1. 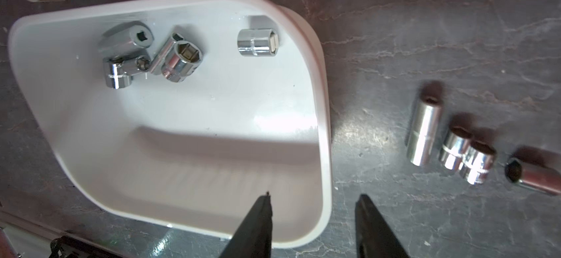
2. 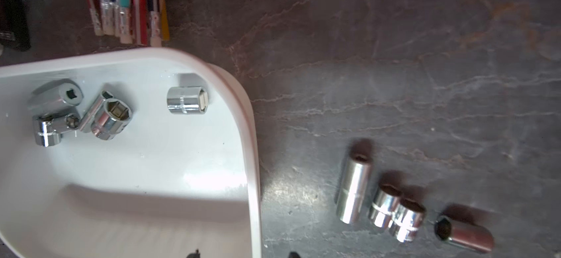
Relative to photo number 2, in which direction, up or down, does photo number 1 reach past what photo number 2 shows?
Down
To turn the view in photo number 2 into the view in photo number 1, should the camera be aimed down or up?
Down
